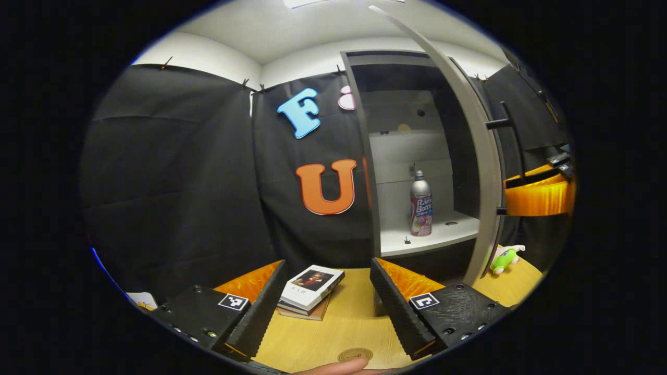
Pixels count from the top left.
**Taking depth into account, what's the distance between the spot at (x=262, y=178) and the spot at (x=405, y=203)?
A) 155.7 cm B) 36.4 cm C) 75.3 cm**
C

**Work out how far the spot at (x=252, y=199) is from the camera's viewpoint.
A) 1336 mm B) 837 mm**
B

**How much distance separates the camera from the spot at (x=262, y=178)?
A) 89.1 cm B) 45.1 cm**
A

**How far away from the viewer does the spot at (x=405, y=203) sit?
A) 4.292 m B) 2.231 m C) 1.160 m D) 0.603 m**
D

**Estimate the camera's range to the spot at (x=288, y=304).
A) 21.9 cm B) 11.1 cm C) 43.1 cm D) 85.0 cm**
C

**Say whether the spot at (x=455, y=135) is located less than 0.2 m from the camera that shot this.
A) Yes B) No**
B

